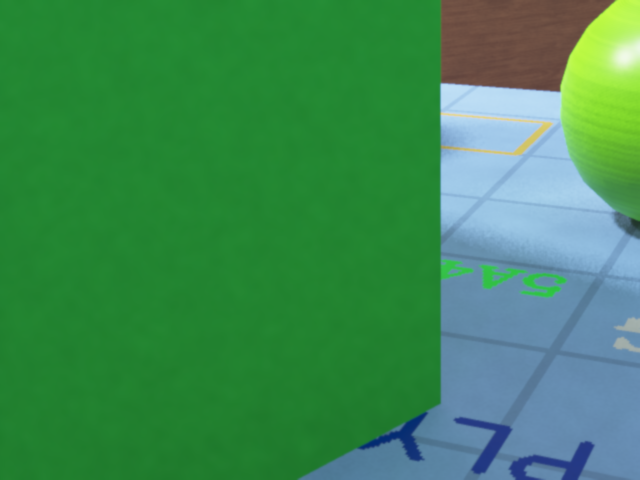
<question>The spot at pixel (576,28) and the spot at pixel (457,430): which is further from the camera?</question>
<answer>the spot at pixel (576,28)</answer>
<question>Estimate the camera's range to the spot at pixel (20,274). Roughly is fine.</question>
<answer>181 mm</answer>
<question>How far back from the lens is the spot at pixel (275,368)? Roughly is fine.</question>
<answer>223 mm</answer>
